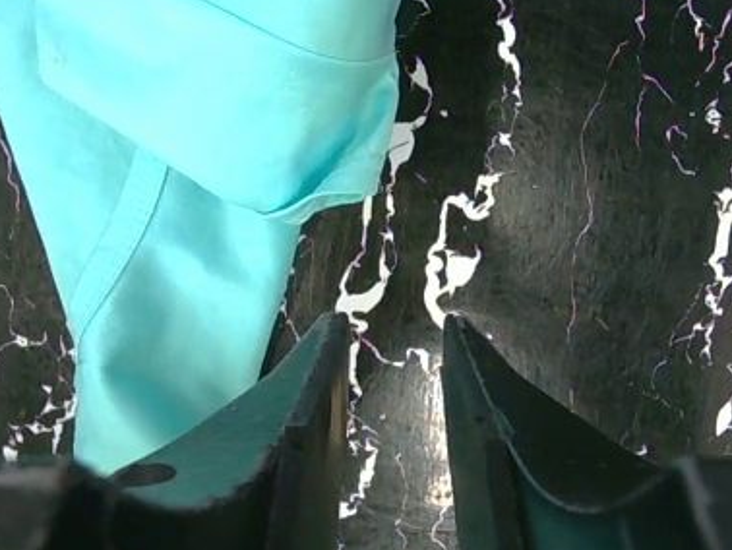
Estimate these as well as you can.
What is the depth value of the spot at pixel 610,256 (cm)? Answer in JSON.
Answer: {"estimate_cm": 32.8}
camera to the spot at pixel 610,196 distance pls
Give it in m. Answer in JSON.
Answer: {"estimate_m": 0.322}
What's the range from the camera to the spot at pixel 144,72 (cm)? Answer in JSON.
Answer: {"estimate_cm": 27.3}
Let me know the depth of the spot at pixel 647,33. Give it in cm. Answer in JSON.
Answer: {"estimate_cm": 30.6}
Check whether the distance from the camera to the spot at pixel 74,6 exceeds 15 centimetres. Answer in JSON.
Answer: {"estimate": true}
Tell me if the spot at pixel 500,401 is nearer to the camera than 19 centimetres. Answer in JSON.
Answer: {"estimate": true}
